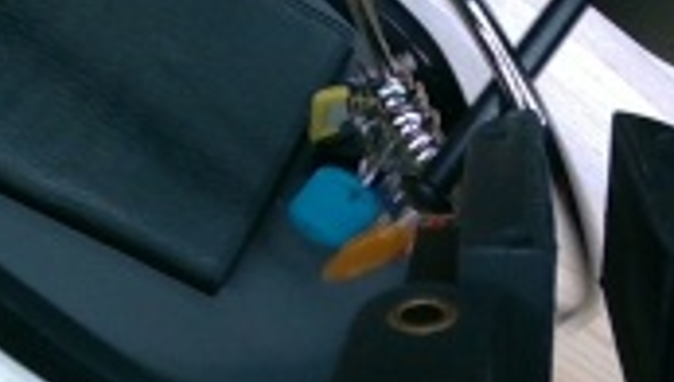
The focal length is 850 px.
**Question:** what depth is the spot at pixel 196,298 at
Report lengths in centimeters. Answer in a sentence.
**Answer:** From the lens, the spot at pixel 196,298 is about 29.5 cm away.

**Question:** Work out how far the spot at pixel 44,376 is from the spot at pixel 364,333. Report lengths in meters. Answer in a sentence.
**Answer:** The distance separating the spot at pixel 44,376 and the spot at pixel 364,333 is roughly 0.248 m.

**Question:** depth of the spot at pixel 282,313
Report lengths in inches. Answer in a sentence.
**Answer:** Measured from the camera, the spot at pixel 282,313 is 11.7 in away.

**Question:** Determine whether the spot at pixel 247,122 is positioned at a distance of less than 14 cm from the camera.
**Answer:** No.

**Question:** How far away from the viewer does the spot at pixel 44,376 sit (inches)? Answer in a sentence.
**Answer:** The spot at pixel 44,376 lies at roughly 11.7 in from the camera.

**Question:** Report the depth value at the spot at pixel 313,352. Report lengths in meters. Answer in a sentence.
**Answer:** Along the camera's viewing axis, the spot at pixel 313,352 is 0.297 m out.

